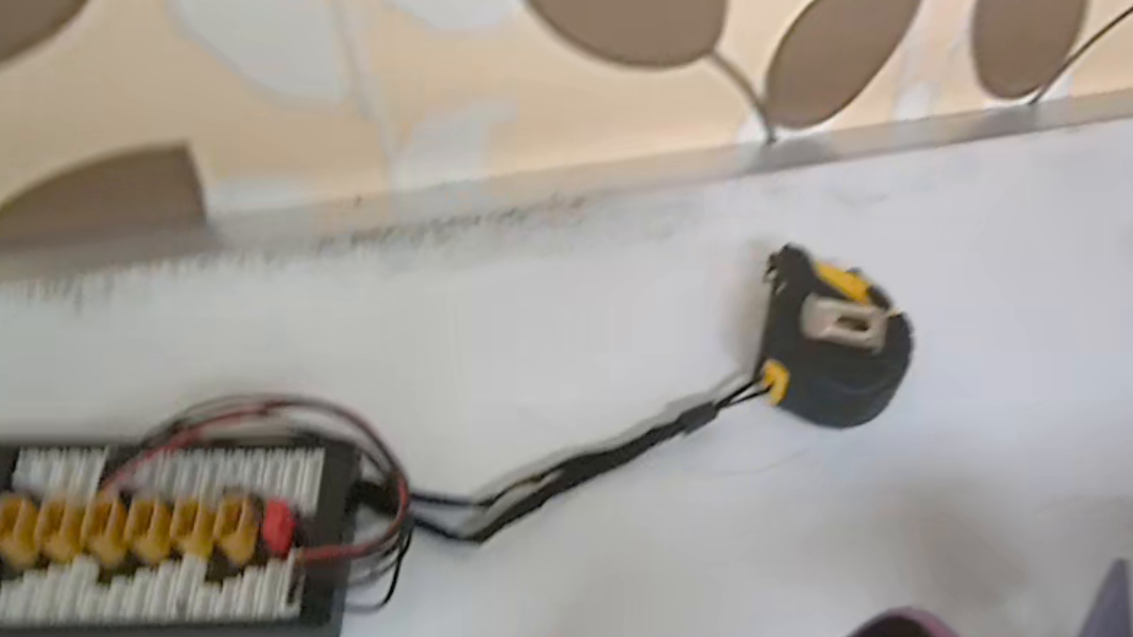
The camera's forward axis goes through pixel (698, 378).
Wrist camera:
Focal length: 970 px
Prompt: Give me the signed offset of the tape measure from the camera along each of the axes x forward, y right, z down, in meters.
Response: (0.392, 0.054, -0.020)

